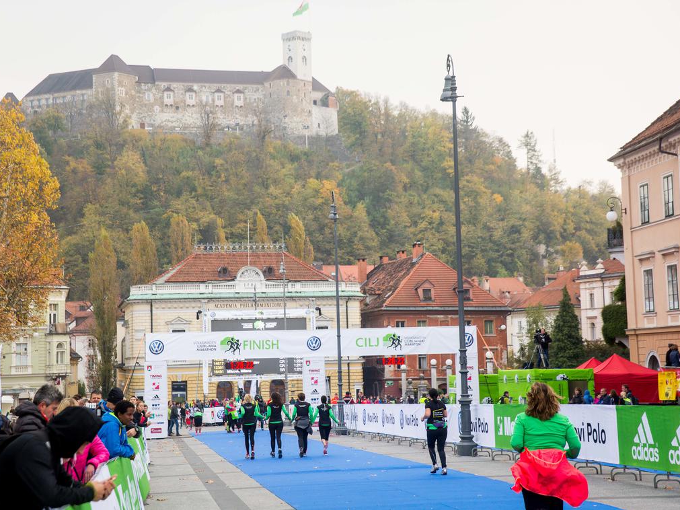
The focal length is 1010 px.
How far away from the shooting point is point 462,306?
25.9 m

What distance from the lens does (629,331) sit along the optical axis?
3976 centimetres

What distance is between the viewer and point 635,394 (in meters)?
31.6

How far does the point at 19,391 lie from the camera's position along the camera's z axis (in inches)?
3072

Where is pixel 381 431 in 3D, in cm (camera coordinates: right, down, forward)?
(142, 613, 3501)

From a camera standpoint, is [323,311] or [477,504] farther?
[323,311]

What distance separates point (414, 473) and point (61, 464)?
14.6 metres

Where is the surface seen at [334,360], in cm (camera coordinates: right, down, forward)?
(-40, 790, 7507)

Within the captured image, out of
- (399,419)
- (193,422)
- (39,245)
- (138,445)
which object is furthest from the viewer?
(193,422)

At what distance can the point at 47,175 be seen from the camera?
41.7 meters

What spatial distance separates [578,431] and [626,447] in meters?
2.36

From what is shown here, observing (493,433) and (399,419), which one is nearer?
(493,433)

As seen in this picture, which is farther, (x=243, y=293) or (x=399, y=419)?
(x=243, y=293)

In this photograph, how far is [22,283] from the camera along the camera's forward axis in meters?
39.3

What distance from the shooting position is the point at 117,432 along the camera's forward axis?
10981 mm

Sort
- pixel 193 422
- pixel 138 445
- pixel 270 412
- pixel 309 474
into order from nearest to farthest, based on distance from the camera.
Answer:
pixel 138 445 → pixel 309 474 → pixel 270 412 → pixel 193 422

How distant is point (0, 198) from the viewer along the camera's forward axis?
3953cm

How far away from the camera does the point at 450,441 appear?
89.1 ft

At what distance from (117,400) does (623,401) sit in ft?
61.9

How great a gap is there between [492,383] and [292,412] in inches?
475

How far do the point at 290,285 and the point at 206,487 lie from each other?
59188mm

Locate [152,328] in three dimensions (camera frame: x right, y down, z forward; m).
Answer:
(-13.90, 5.41, 74.28)

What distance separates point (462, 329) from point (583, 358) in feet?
130
